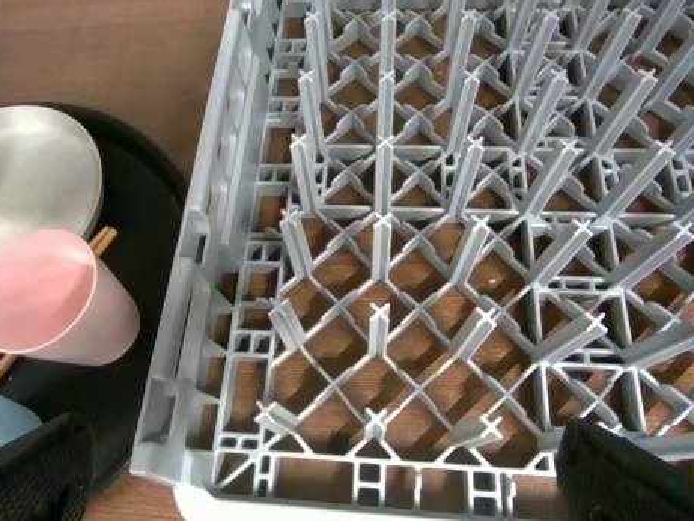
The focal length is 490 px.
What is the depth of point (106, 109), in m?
0.45
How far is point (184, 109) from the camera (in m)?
0.44
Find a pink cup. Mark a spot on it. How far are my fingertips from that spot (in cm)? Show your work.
Where the fingertips would meet: pixel (321, 441), depth ≈ 9.5 cm
Pink cup: pixel (53, 310), depth ≈ 31.8 cm
Forward = object depth - fingertip depth = 31.8 - 9.5 = 22.3 cm
Right of the fingertips ≈ -17.6 cm
Down from the fingertips ≈ -0.3 cm
Distance = √(forward² + right² + down²) = √(22.3² + (-17.6)² + (-0.3)²) = 28.4 cm
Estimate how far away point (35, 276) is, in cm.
31.0
